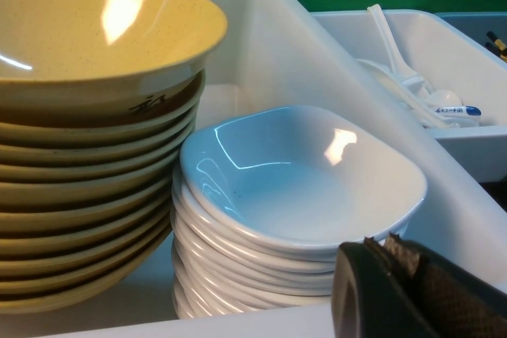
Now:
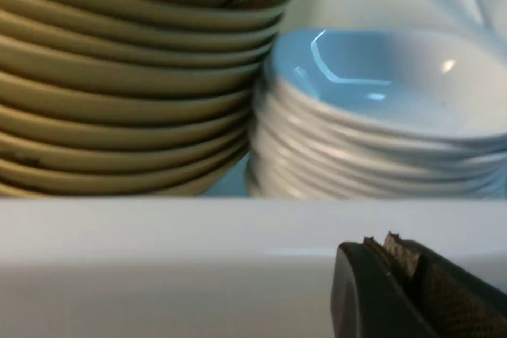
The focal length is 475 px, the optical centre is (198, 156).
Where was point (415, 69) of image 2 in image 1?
[319, 142]
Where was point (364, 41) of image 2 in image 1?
[273, 118]
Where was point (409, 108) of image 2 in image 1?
[315, 181]
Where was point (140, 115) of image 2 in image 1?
[63, 223]
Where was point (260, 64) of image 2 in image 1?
[178, 152]
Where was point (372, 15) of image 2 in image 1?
[290, 63]
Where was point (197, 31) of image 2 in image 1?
[111, 142]
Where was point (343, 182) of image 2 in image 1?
[251, 277]
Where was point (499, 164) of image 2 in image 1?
hidden
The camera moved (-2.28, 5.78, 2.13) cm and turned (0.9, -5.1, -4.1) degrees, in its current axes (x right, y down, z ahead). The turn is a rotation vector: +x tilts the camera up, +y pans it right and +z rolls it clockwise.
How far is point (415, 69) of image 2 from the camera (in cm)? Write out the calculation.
Match in image 1: (319, 142)
Lens distortion: small
With the camera's turn undone = (319, 142) rotated by (-0.9, 5.1, 4.1) degrees = (366, 160)
Parallax in y = 160 − 69 = 91 px
Pixels from centre = 160 − 156 = 4 px
Depth = (focal length × move down − pixels from centre × move ahead) / parallax = (475 × 5.78 − 4 × 2.13) / 91 = (2745.5 − 8.52) / 91 = 2736.98 / 91 = 30.1 cm
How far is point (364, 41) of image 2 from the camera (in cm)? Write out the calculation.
Match in image 1: (273, 118)
Lens distortion: small
With the camera's turn undone = (273, 118) rotated by (-0.9, 5.1, 4.1) degrees = (319, 132)
Parallax in y = 132 − 41 = 91 px
Pixels from centre = 132 − 156 = -24 px
Depth = (focal length × move down − pixels from centre × move ahead) / parallax = (475 × 5.78 − (-24) × 2.13) / 91 = (2745.5 − (-51.12)) / 91 = 2796.62 / 91 = 30.7 cm
